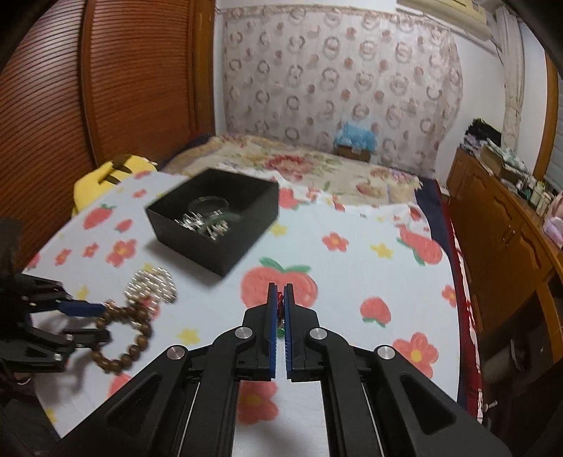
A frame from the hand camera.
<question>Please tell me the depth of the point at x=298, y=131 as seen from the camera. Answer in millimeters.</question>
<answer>1951 mm.</answer>
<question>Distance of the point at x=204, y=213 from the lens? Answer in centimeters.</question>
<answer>31.6 cm.</answer>
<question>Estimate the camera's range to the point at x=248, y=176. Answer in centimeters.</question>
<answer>28.9 cm.</answer>
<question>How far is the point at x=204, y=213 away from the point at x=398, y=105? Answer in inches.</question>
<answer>77.1 in.</answer>
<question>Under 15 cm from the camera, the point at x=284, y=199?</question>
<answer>No.</answer>
